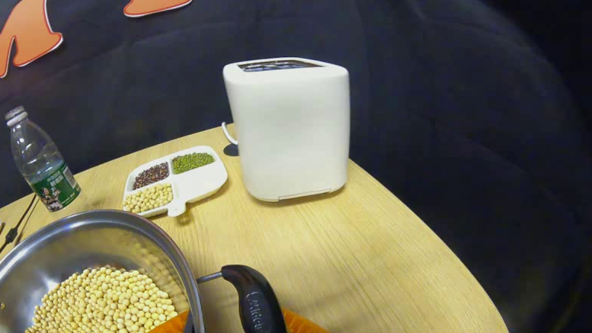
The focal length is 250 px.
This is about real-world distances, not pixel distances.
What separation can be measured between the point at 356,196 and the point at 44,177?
0.370 meters

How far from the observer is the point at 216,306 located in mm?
152

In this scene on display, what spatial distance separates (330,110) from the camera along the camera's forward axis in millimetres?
216

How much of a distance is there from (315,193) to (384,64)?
50.1 centimetres

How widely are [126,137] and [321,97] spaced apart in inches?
18.63

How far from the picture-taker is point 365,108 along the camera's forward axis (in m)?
0.636

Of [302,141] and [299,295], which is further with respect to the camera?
[302,141]

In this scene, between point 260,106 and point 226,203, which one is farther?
point 226,203

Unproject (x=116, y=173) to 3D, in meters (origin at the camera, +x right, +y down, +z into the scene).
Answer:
(-0.325, 0.002, 0.357)

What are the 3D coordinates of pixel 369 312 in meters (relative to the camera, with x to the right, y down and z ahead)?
(0.065, 0.118, 0.148)

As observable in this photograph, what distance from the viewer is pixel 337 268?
0.188m

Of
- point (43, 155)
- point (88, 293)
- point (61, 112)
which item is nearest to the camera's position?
point (88, 293)

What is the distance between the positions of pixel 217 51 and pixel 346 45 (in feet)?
1.098

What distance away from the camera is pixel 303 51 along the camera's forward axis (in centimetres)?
54.6

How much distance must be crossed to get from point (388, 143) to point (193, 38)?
55.0cm

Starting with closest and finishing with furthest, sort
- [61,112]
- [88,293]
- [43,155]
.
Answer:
[88,293] < [43,155] < [61,112]

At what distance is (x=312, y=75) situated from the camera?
0.197 metres

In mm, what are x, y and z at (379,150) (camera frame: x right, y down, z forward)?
(233, -56, 649)

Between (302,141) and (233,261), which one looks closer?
(233,261)

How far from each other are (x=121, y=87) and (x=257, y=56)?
0.312 m

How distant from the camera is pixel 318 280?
178 millimetres

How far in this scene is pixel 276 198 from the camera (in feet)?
0.824

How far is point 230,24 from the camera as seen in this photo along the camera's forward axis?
44.3cm
